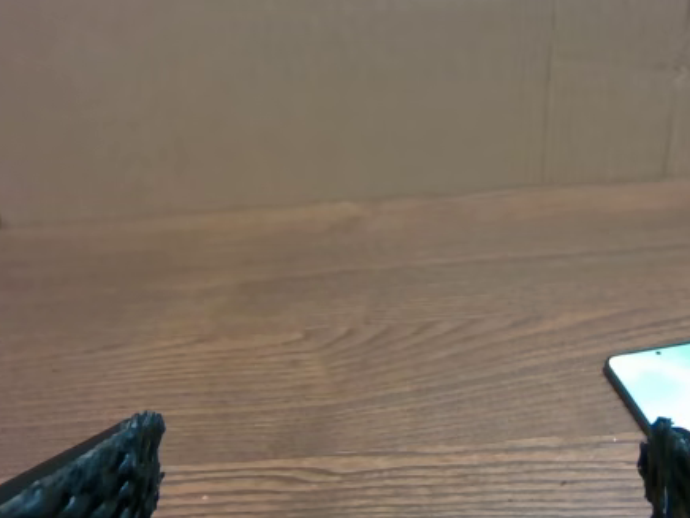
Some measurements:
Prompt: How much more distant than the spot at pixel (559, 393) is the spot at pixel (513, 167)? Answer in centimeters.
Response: about 26.7 cm

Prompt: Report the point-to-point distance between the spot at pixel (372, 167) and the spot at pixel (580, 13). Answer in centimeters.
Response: about 26.9 cm

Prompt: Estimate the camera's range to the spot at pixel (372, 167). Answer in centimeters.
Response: about 59.2 cm

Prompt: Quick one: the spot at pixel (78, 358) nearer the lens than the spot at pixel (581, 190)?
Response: yes

